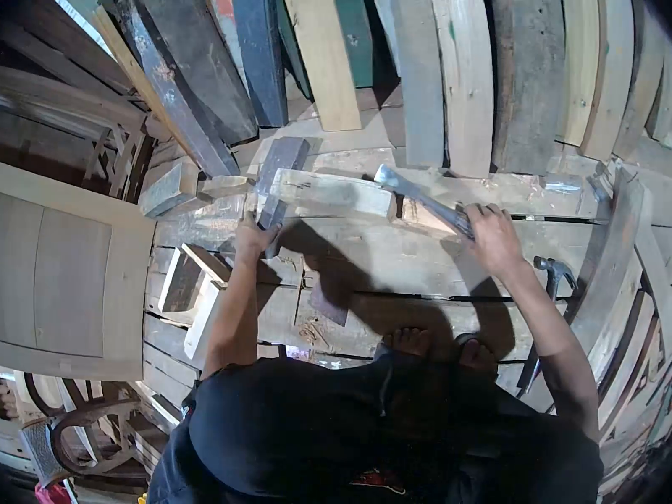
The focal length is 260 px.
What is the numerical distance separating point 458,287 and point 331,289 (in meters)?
0.30

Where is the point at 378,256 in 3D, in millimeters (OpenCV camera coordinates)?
(99, 11, 598)

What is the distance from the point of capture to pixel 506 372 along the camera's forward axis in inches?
17.94

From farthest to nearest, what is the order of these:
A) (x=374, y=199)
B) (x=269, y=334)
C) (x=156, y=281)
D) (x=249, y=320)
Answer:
(x=156, y=281), (x=269, y=334), (x=374, y=199), (x=249, y=320)

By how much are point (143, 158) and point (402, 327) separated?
1374 mm

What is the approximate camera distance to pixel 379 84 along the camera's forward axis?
2.035 ft

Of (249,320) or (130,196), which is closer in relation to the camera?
(249,320)

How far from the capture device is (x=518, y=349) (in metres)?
0.45

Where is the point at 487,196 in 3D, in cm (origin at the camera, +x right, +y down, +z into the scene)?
(35.7, -13.0, 52.1)

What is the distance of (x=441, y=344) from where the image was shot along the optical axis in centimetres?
49.9

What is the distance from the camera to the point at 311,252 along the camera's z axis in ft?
2.16

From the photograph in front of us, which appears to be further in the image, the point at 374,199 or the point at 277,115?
the point at 277,115

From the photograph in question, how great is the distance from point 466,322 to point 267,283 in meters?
0.51

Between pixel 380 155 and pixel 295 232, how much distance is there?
30.2 cm

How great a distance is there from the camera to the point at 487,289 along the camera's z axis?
1.650ft

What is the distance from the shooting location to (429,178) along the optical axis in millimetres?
577

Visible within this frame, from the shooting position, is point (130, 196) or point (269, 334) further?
point (130, 196)

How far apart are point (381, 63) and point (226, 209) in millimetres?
648

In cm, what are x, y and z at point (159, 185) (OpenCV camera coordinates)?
(-62.6, -23.7, 73.9)

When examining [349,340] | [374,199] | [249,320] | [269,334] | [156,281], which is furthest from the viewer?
[156,281]

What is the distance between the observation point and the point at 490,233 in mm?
353

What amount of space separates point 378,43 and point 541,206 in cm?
58.0

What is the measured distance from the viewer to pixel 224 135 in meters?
0.69
